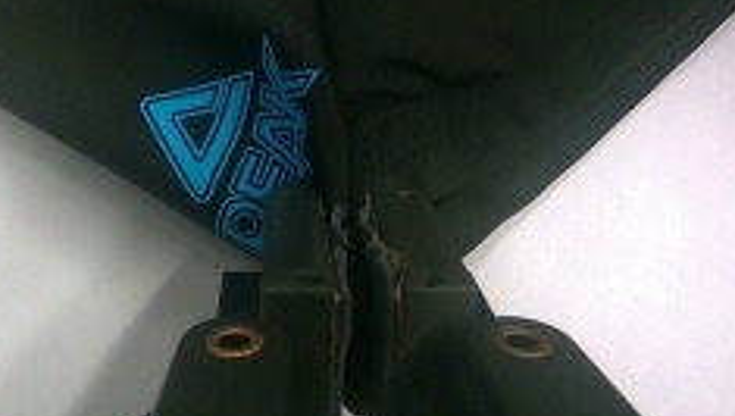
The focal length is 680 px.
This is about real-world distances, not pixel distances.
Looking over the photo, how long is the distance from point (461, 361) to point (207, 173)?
0.053 meters

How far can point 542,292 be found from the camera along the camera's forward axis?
14.2cm

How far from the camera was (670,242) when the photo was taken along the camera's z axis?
15.4cm

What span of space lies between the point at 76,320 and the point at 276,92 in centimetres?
5.5

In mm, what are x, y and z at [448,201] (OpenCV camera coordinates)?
(16, -1, 140)

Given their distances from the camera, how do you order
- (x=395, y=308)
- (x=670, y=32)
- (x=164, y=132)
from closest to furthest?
(x=395, y=308) < (x=164, y=132) < (x=670, y=32)

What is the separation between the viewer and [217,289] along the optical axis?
0.408ft

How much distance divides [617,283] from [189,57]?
97mm

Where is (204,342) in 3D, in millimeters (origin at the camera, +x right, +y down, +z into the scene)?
(-18, 15, 72)

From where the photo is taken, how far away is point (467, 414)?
0.243 ft

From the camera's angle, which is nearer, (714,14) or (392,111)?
(392,111)

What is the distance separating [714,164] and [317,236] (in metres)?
0.112

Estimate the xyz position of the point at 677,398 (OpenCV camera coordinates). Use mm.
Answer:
(60, 37, 141)

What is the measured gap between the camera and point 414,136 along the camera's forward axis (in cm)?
13.7

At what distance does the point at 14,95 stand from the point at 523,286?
0.105m

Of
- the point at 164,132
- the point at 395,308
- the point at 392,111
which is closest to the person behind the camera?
the point at 395,308

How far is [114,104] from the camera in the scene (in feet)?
0.372

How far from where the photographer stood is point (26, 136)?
121mm

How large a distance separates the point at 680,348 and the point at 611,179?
3.7 cm

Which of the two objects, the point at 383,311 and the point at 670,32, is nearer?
the point at 383,311

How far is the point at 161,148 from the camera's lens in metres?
0.109

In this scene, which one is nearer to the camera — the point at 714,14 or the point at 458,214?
the point at 458,214

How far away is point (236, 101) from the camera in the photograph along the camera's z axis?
114mm
